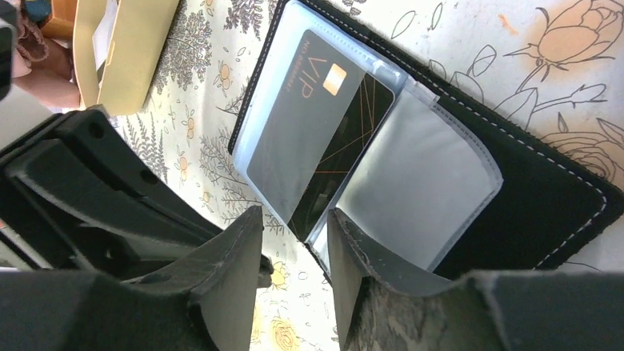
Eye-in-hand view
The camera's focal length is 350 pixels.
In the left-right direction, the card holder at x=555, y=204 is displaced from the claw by 74 mm to the right.
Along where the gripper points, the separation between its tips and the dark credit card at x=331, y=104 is 32 mm.
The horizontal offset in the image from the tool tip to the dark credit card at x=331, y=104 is 15 mm to the right.
